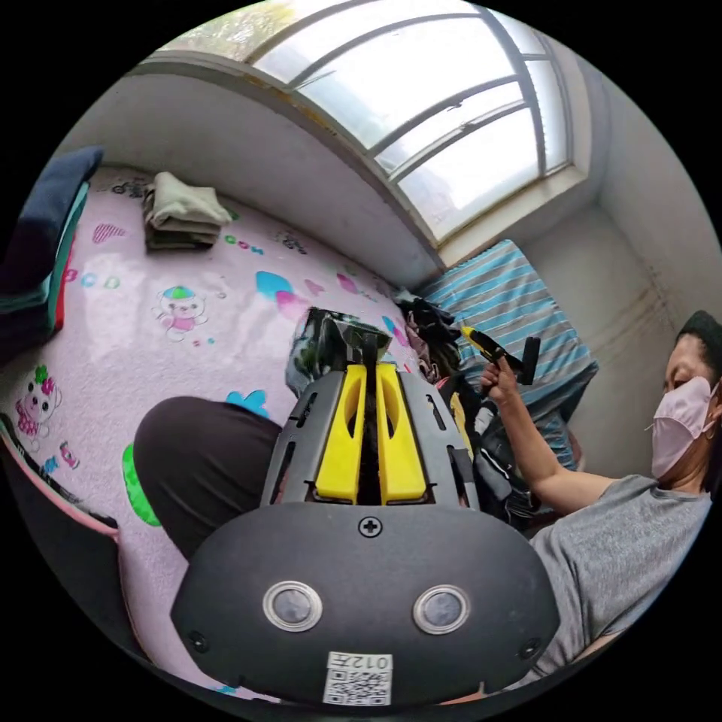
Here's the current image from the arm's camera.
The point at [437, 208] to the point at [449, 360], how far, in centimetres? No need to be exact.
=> about 127 cm
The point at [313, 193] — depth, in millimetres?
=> about 816 mm
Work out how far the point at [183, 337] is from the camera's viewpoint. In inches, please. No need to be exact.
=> about 13 in
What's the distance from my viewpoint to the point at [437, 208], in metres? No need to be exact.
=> about 1.40 m
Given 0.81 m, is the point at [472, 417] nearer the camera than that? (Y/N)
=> N
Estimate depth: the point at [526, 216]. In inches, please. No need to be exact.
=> about 51 in
